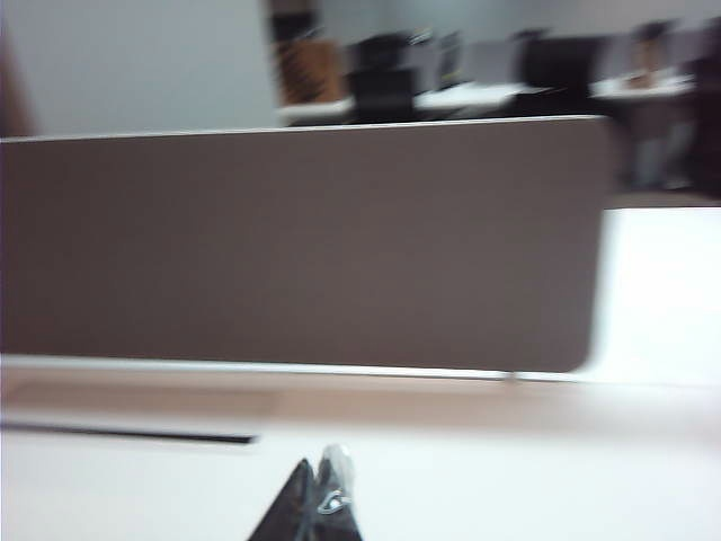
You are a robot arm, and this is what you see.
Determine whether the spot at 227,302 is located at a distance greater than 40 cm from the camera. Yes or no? Yes
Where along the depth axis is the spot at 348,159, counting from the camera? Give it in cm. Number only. 54.9
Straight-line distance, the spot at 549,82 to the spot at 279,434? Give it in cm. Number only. 195.6
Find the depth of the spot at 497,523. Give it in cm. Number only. 49.5
